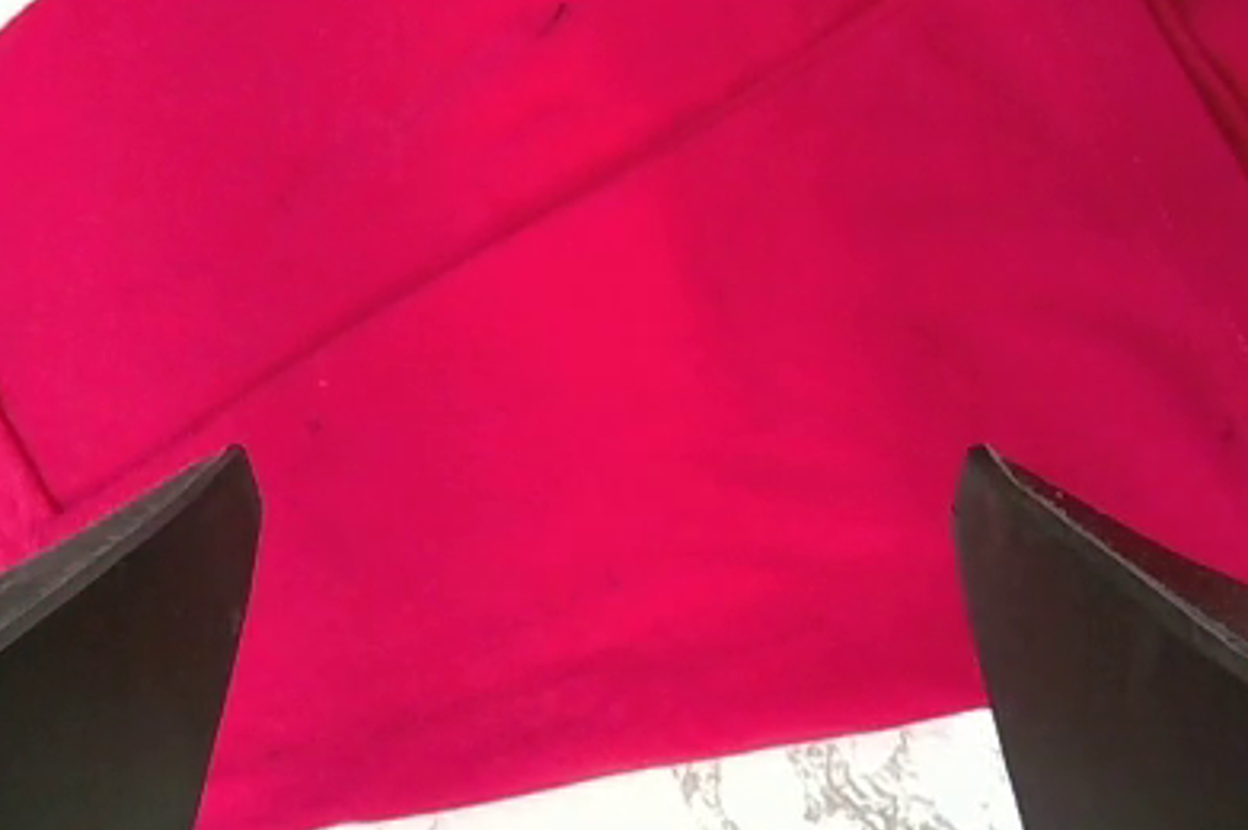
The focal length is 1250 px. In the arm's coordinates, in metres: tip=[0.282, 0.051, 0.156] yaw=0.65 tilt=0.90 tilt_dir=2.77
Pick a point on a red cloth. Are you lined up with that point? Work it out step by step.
Red cloth: pixel (745, 68)
Spot straight below the gripper: (966, 336)
Gap right in the picture ≈ -0.053 m
Gap up in the picture ≈ 0.058 m
Picture right, in the arm's axes = (cos(yaw), sin(yaw)) = (cos(0.65), sin(0.65)) = (0.796, 0.605)
Picture up, in the arm's axes = (-sin(yaw), cos(yaw)) = (-0.605, 0.796)
Move = gap right × picture right + gap up × picture up = -0.053 × (0.796, 0.605) + 0.058 × (-0.605, 0.796) = (-0.077, 0.014) m
New position = tip + move = (0.282, 0.051) + (-0.077, 0.014) = (0.205, 0.065) m
Distance to move = √((-0.077)² + 0.014²) = 0.078 m
Lined up (within 0.02 m)? 0.078 ≥ 0.02, so no
